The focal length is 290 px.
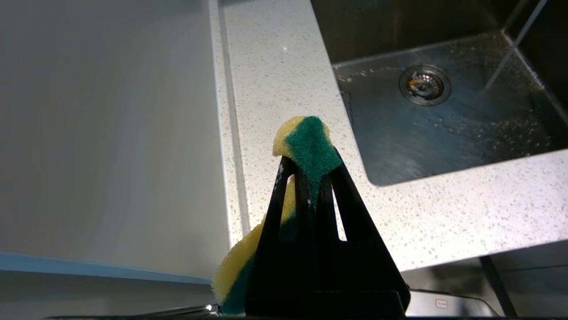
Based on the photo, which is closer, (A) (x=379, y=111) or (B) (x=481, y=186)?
(B) (x=481, y=186)

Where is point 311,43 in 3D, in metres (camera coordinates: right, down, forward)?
(0.045, -0.200, 0.475)

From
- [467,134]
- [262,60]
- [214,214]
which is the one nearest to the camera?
[214,214]

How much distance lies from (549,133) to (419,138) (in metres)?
0.26

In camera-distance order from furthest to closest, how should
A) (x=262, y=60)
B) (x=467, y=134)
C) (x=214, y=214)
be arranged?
(x=467, y=134) → (x=262, y=60) → (x=214, y=214)

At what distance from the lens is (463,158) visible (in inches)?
22.50

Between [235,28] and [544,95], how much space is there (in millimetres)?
664

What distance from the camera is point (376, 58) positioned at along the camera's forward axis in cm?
69.1

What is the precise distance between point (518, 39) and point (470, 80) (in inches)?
5.02

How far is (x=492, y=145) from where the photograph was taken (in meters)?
0.58

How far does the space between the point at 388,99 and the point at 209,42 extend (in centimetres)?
40.6

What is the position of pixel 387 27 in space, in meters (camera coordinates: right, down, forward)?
(0.228, -0.303, 0.632)

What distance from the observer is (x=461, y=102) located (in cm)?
62.6

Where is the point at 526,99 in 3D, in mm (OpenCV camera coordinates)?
(528, -143, 621)

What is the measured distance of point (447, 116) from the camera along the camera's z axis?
614mm

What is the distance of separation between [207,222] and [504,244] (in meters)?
0.31

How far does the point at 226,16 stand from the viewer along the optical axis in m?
0.52

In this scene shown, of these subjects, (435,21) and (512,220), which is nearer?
(512,220)

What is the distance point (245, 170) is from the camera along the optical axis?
0.38 metres

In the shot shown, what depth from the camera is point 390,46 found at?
2.232ft

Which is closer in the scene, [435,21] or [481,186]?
[481,186]

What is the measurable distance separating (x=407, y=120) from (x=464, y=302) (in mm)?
611

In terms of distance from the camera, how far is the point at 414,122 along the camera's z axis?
612 mm
